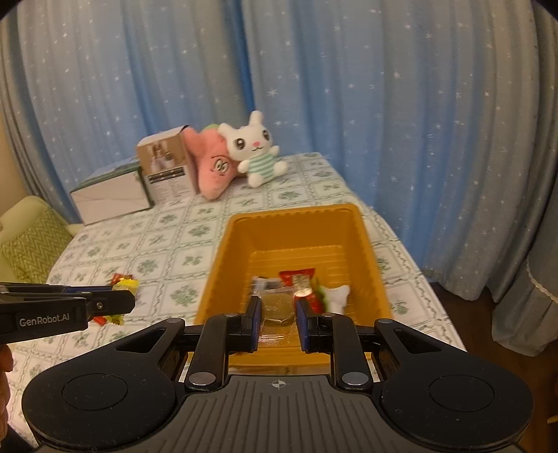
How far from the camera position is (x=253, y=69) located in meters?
0.67

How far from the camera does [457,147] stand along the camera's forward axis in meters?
0.76

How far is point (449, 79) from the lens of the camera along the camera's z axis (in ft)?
2.01

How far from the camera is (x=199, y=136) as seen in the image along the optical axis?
0.64m

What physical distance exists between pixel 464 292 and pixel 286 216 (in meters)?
1.17

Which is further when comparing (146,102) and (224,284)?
(146,102)

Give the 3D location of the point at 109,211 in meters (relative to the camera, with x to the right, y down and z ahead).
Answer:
(-0.509, -0.091, 0.672)

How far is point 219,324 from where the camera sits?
88 millimetres

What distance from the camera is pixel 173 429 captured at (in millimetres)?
39

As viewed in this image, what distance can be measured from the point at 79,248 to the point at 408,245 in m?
1.22

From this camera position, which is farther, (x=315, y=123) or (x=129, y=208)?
(x=315, y=123)

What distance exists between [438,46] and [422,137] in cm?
34.7

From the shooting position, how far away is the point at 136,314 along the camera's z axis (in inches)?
15.03

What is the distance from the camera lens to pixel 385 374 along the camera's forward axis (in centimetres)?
7.0

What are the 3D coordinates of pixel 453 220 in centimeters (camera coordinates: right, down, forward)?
(77.6, -9.5, 96.8)

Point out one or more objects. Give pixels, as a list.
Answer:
- clear-wrapped cookie (277, 308)

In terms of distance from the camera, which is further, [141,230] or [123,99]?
[123,99]

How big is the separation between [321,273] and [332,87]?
0.66 meters
